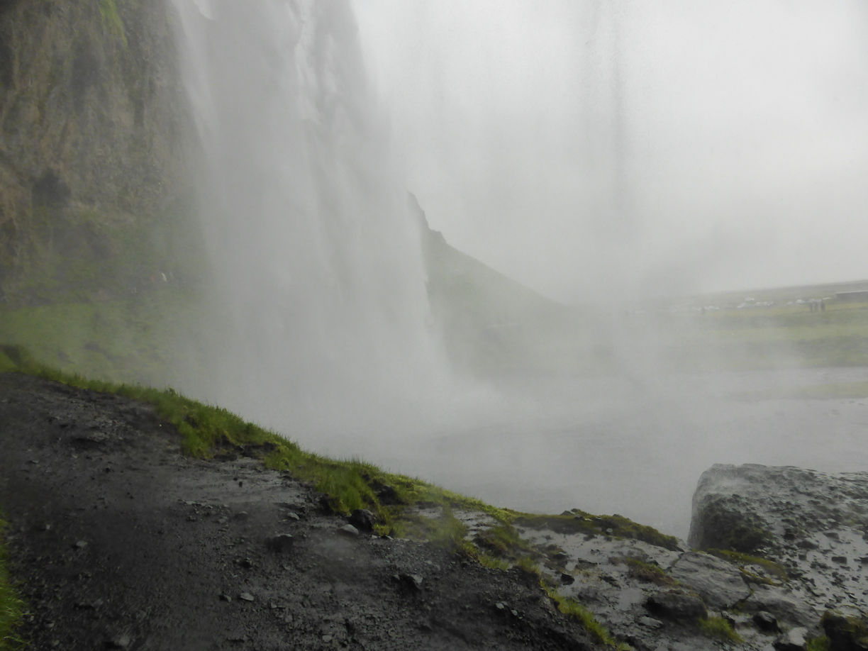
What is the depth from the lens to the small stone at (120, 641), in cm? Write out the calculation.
Edges: (105, 642), (131, 641)
Actual span across the line of sight ≈ 30.3 cm
Span in pixels = √((131 − 105)² + (642 − 641)²) = 26 px
Focal length ≈ 450 px
Depth = focal length × actual span ÷ span in pixels = 450 × 30.3 ÷ 26 = 524.4 cm
